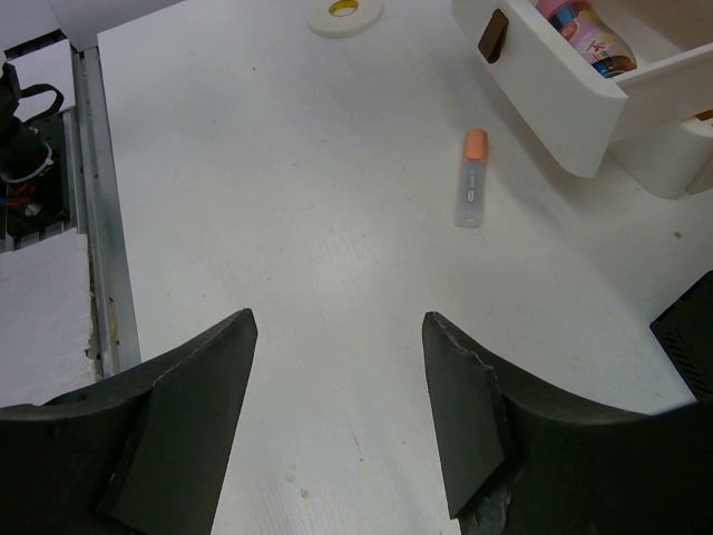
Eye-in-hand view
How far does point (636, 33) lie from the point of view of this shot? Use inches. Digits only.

15.0

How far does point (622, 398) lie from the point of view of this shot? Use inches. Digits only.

12.5

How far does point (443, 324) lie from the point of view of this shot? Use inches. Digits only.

5.1

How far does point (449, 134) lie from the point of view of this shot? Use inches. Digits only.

18.6

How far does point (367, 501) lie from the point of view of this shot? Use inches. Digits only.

12.2

